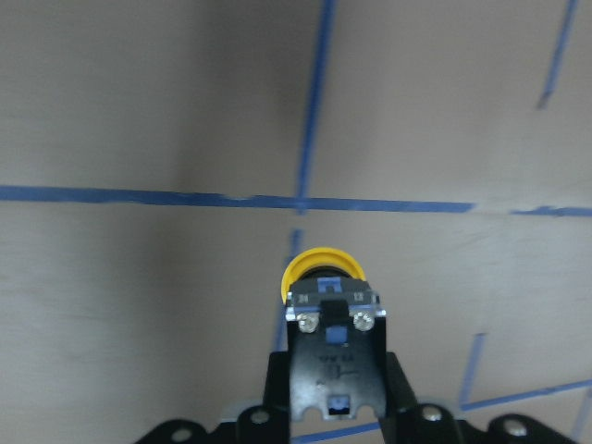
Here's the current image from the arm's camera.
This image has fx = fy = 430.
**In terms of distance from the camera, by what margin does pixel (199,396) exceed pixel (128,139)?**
Roughly 7.4 centimetres.

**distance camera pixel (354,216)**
About 37.8 centimetres from the camera.

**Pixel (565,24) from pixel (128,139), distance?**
About 40.8 centimetres apart.

